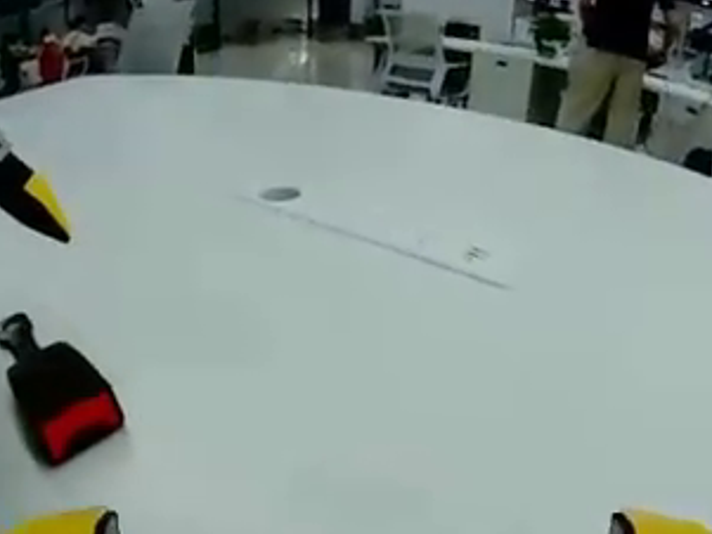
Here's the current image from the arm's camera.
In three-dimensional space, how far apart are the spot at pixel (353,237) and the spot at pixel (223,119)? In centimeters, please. 55cm.
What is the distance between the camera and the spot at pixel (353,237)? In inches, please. 18in.
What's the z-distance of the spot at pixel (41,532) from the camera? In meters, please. 0.06m.
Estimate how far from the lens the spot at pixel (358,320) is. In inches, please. 13in.
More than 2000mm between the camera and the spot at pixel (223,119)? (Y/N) N.
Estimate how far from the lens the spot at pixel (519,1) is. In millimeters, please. 5126mm.
